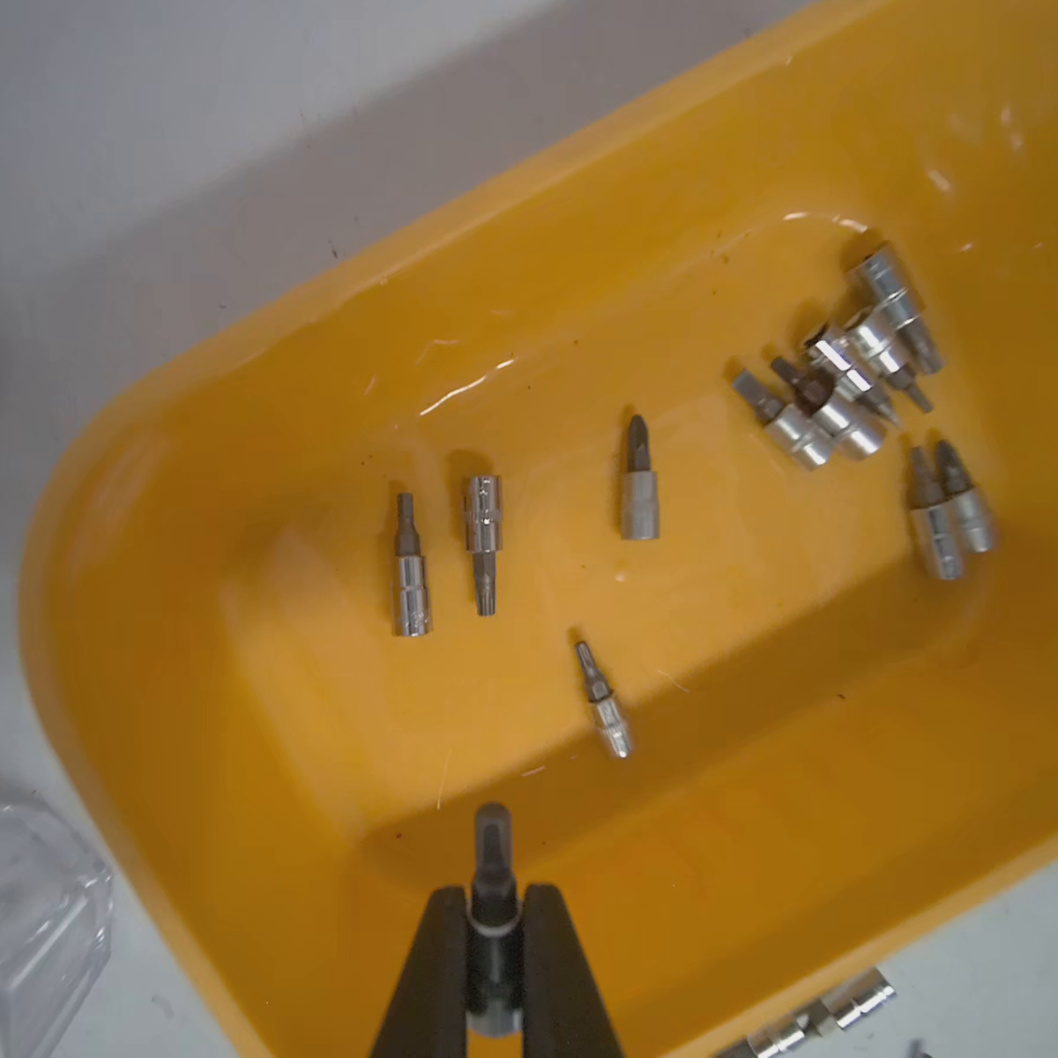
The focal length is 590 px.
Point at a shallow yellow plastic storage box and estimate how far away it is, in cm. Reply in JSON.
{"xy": [895, 733], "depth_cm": 17.1}
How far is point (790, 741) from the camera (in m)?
0.181
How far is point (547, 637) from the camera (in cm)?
18.4
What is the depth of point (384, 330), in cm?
13.3
